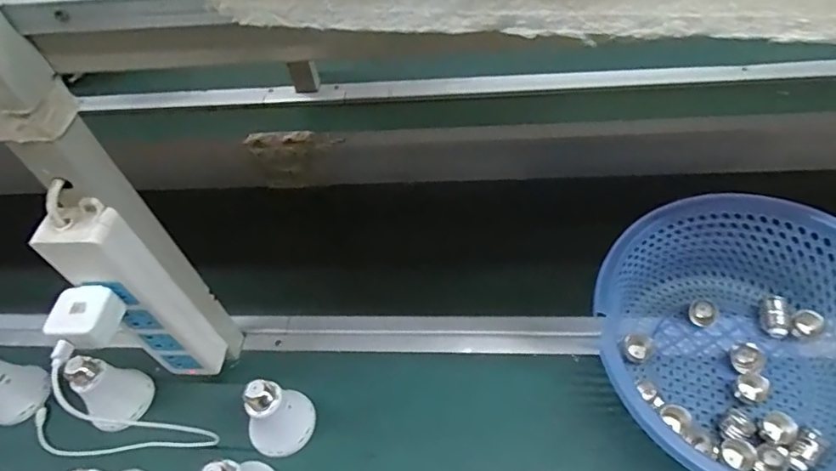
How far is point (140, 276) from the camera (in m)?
0.442
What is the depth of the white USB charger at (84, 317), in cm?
40.1
